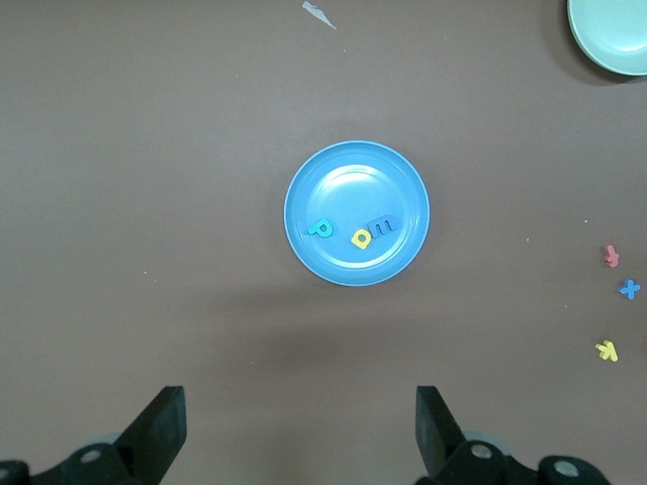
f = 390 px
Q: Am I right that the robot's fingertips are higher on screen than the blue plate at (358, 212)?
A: No.
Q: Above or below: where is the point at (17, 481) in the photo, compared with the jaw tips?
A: The point at (17, 481) appears below the jaw tips in the photo.
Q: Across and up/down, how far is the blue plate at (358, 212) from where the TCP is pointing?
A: The offset is 5.4 cm right and 7.6 cm up.
